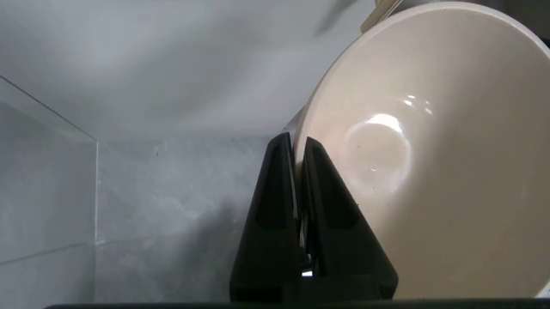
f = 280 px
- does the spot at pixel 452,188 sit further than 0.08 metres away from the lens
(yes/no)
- yes
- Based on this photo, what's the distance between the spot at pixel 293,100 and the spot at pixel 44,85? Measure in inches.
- 13.5 inches
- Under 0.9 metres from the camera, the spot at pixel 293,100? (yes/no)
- yes
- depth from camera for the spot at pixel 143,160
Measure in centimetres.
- 70.5 centimetres
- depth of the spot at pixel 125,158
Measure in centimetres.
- 69.6 centimetres
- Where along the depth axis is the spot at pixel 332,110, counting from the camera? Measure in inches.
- 5.7 inches
